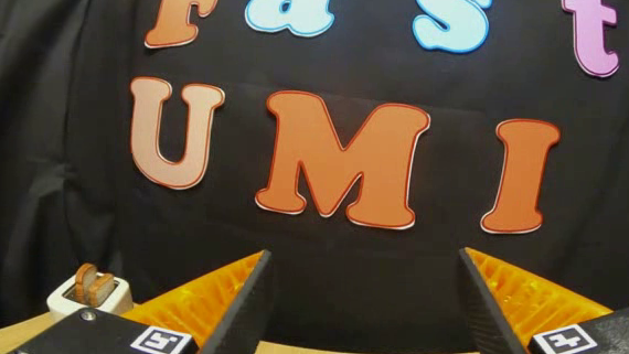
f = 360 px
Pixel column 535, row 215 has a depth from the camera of 0.69 metres.
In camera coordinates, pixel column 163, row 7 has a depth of 0.87 metres.
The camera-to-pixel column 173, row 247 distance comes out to 0.90 metres.
